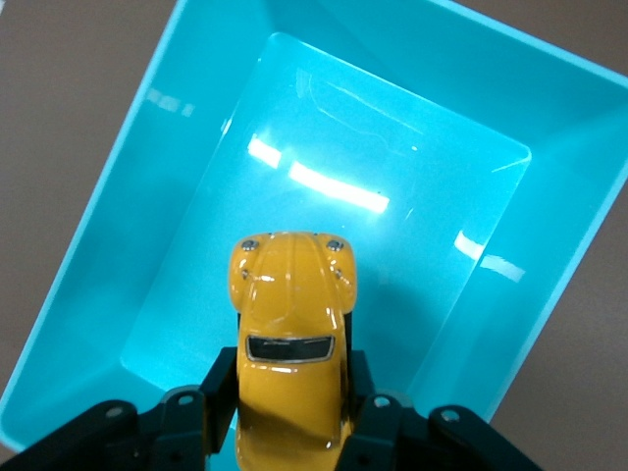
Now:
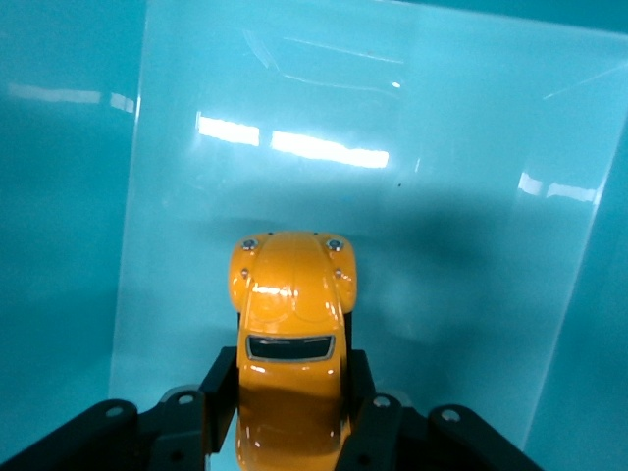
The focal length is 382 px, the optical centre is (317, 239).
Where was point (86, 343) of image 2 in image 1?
[159, 233]
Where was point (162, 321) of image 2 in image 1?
[205, 238]
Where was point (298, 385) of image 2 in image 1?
moved
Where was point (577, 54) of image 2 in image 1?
[496, 147]
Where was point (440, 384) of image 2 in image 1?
[371, 326]
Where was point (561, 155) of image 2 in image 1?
[476, 201]
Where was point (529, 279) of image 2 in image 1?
[441, 271]
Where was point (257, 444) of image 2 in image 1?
moved
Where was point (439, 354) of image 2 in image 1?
[375, 306]
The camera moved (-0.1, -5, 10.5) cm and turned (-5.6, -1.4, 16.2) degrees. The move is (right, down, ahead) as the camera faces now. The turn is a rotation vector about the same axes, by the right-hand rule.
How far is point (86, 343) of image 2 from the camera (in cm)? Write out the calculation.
Same point in image 1: (159, 233)
Lens distortion: small
With the camera's turn undone = (159, 233) rotated by (5.6, 1.4, -16.2) degrees = (169, 239)
Parallax in y = 239 - 343 = -104 px
Pixels from centre = 239 - 239 = 0 px
Depth = (focal length * move down - pixels from centre * move ahead) / parallax = (382 * (-5) - 0 * 10.5) / (-104) = (-1910 - 0) / (-104) = -1910 / (-104) = 18.4 cm
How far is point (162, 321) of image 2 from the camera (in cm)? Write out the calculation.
Same point in image 1: (205, 238)
Lens distortion: small
With the camera's turn undone = (205, 238) rotated by (5.6, 1.4, -16.2) degrees = (214, 231)
Parallax in y = 231 - 321 = -90 px
Pixels from centre = 231 - 239 = -8 px
Depth = (focal length * move down - pixels from centre * move ahead) / parallax = (382 * (-5) - (-8) * 10.5) / (-90) = (-1910 - (-84)) / (-90) = -1826 / (-90) = 20.3 cm
